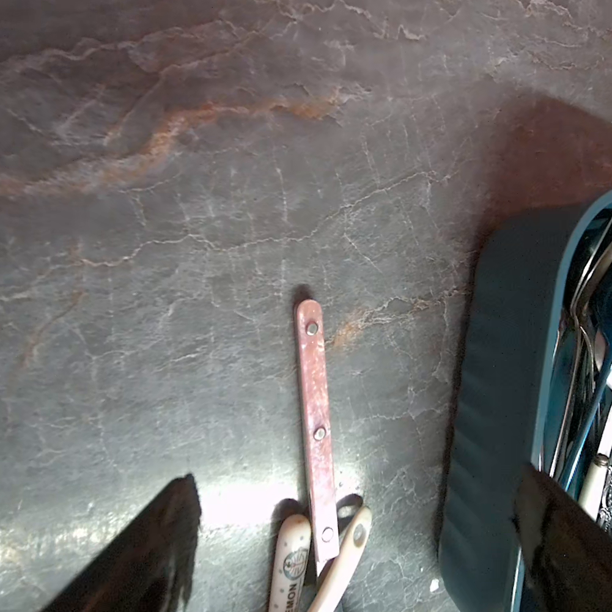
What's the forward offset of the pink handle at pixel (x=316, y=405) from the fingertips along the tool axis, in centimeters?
7.8 cm
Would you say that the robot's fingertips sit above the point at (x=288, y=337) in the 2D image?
no
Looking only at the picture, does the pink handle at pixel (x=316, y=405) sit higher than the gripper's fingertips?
yes
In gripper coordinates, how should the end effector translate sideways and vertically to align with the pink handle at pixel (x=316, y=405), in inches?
left by 0.8 in, down by 2.0 in
